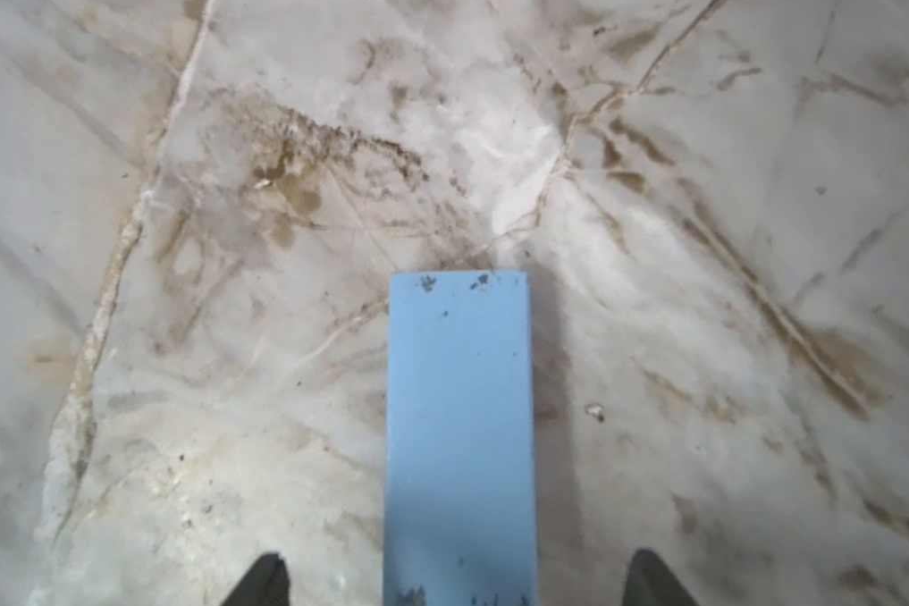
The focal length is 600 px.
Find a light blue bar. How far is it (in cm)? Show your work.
Location: (461, 412)
Opposite edges: (387, 446), (534, 446)
Span in the image = 534 − 387 = 147 px
Real span ≈ 2.8 cm
Distance = focal length × real span / span in the image = 600 × 2.8 / 147 = 11.4 cm
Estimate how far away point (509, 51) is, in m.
0.15
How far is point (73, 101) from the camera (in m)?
0.16
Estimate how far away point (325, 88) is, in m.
0.15
